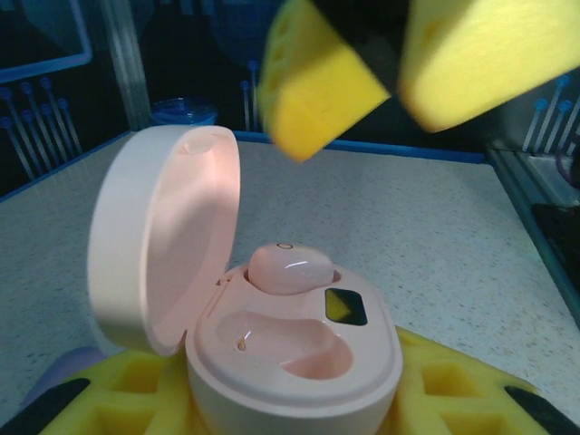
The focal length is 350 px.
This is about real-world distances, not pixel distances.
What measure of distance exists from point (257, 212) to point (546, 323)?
0.333 m

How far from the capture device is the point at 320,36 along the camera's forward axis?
134 millimetres

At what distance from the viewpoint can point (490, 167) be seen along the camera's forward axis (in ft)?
1.934

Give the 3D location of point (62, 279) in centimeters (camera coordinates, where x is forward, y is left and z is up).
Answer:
(36.3, 23.6, -6.5)

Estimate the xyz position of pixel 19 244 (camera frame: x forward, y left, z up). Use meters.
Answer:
(0.415, 0.321, -0.032)

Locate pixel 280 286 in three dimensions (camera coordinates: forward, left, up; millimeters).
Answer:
(79, 2, -16)

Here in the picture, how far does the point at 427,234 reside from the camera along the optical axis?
42.9 centimetres

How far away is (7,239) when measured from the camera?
42.2cm

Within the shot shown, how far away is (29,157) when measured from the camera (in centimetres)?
57.1

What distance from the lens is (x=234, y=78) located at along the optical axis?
70.8 centimetres

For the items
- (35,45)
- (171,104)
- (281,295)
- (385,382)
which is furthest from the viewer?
(35,45)

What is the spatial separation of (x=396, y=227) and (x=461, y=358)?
1.266 ft

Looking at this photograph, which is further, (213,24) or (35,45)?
(213,24)

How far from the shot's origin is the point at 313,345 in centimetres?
6.5

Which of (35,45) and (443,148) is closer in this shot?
(35,45)

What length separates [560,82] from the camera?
1.878 ft

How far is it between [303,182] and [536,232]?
31.3cm

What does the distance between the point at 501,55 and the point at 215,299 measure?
0.076 metres

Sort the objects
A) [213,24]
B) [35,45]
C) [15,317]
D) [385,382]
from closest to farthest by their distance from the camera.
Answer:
1. [385,382]
2. [15,317]
3. [35,45]
4. [213,24]

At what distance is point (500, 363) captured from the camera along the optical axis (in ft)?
0.916

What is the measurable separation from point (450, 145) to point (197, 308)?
2.295 ft

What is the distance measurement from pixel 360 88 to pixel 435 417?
0.125m

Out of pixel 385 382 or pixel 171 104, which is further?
pixel 171 104
